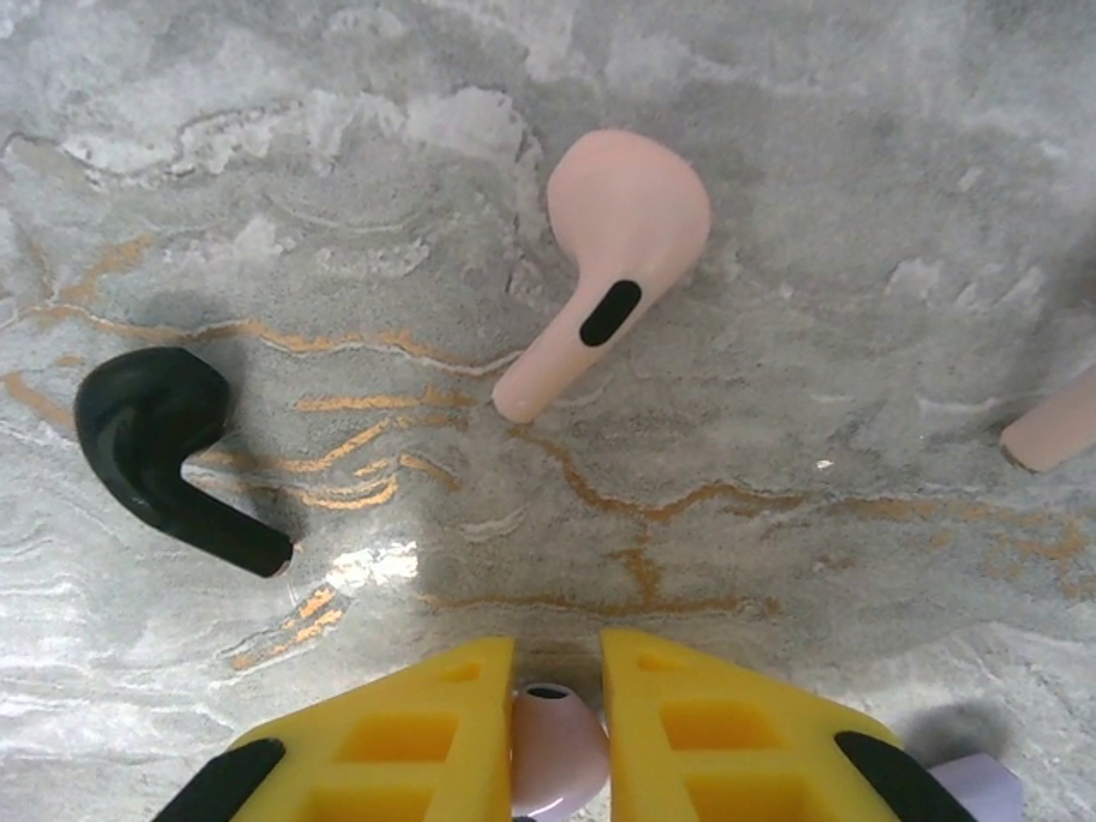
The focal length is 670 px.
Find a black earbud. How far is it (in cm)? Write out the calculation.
Pixel: (163, 451)
Edge pixels: (130, 353), (209, 554)
Span in the image = √((209 - 130)² + (554 - 353)²) = 216 px
True span ≈ 2.6 cm
Depth = focal length × true span / span in the image = 670 × 2.6 / 216 = 8.1 cm
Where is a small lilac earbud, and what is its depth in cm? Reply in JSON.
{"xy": [550, 752], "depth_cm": 8.8}
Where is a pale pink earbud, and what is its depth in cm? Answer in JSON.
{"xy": [620, 238], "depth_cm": 6.1}
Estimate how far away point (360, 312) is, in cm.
7.9
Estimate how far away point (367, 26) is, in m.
0.07
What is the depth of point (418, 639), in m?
0.10
